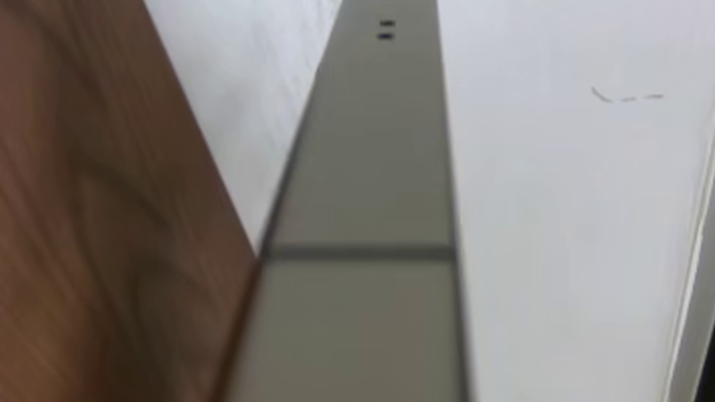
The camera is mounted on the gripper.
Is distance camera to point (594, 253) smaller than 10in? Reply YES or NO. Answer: NO
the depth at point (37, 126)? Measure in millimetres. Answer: ~390mm
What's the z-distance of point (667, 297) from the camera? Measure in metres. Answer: ~0.441m
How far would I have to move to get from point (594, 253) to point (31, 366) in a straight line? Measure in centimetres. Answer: ~36.7cm
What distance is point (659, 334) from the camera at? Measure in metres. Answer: ~0.466m
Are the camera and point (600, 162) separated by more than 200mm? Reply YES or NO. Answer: YES
